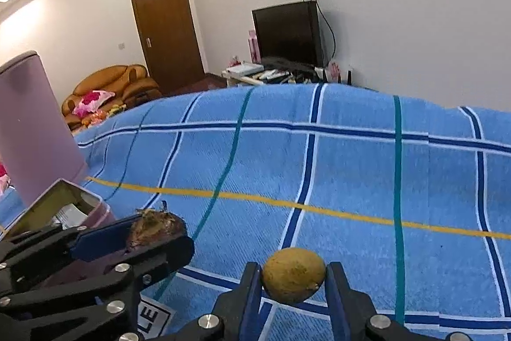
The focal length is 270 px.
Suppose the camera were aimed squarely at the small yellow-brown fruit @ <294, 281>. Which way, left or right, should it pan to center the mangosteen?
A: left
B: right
A
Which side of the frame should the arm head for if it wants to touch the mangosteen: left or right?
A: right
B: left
B
